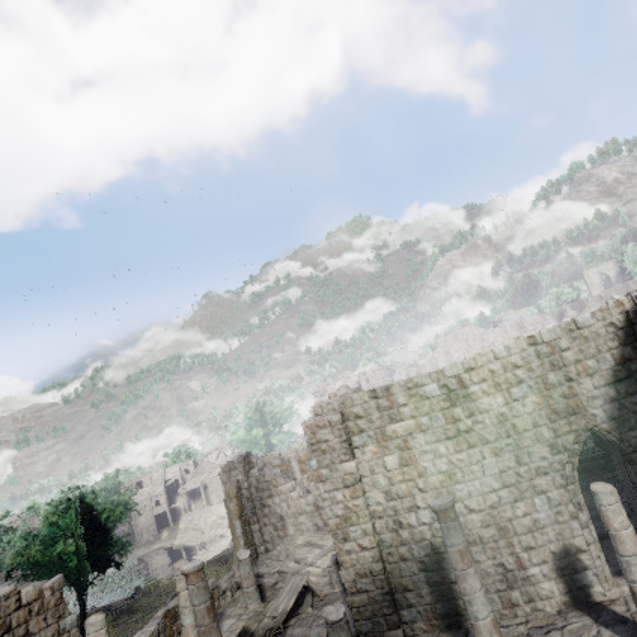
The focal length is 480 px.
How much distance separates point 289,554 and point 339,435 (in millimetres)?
12088

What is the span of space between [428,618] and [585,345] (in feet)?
29.3

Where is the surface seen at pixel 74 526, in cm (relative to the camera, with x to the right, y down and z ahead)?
(-1525, 1308, 3438)

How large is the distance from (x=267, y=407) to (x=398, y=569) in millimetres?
65500

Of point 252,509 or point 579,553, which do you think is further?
point 252,509

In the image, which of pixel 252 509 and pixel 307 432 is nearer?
pixel 307 432

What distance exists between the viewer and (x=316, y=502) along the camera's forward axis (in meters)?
25.9

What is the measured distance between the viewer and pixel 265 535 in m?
26.8

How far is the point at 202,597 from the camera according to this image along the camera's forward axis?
44.6 feet

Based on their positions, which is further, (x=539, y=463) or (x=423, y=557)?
(x=423, y=557)

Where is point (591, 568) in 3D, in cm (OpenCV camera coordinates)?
(729, 659, 1271)

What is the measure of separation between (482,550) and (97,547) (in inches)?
1164

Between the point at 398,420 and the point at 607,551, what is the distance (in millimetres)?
7562

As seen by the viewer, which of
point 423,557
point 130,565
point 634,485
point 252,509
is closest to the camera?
point 634,485

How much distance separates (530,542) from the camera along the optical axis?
13.3m

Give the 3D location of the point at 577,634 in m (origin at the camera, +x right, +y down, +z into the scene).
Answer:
(6.23, 7.48, 11.61)

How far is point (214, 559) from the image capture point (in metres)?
39.9

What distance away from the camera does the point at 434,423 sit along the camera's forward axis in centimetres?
1440

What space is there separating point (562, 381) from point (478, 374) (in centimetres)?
232

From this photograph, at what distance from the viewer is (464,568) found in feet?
36.3

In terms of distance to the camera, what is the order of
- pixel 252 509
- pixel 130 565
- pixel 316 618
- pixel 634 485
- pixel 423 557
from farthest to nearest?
pixel 130 565 > pixel 252 509 > pixel 316 618 > pixel 423 557 > pixel 634 485

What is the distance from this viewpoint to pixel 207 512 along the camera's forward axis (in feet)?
240

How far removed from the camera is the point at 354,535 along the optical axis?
14816mm
